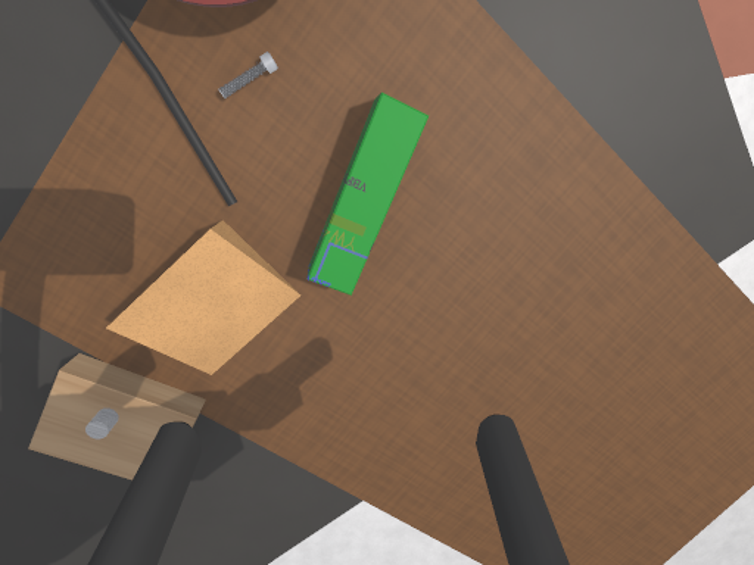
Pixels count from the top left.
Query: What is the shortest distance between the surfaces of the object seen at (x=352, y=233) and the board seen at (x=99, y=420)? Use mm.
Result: 99
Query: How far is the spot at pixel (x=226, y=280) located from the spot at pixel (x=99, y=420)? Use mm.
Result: 92
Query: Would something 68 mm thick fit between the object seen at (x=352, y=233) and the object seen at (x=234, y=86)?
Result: nope
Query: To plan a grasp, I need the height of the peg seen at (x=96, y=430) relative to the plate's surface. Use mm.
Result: 11
